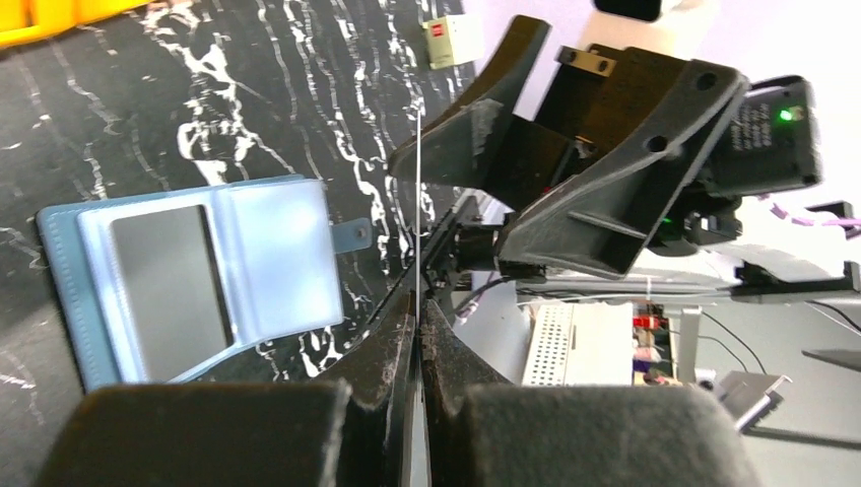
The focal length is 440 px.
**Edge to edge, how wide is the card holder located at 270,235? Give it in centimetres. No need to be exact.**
About 10 centimetres.

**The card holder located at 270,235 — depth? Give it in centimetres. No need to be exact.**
About 29 centimetres from the camera.

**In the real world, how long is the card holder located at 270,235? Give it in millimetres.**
I make the card holder located at 270,235 about 169 millimetres.

